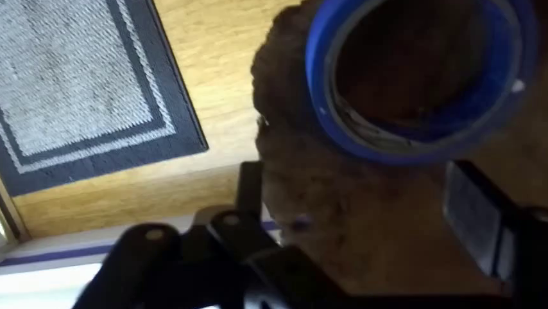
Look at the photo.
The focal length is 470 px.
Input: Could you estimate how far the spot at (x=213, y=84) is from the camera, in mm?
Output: Around 1171 mm.
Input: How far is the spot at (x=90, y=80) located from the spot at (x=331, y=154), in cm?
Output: Around 120.3 cm.
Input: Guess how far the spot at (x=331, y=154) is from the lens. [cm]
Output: Around 23.9 cm.
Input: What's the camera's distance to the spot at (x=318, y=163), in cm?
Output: Around 23.8 cm.
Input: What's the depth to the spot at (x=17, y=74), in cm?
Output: Around 136.6 cm.
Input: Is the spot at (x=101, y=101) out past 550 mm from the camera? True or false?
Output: True.
